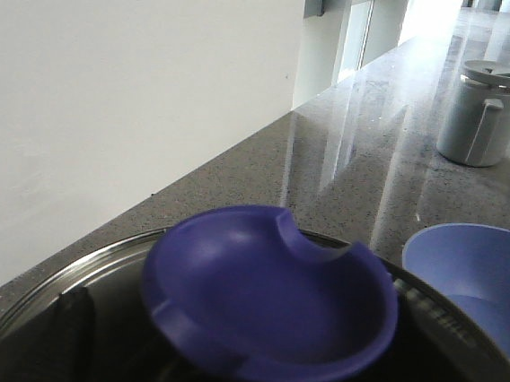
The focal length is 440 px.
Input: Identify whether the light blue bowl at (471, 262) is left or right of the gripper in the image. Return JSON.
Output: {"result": "right"}
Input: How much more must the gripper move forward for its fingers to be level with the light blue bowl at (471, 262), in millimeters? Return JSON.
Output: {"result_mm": 223}
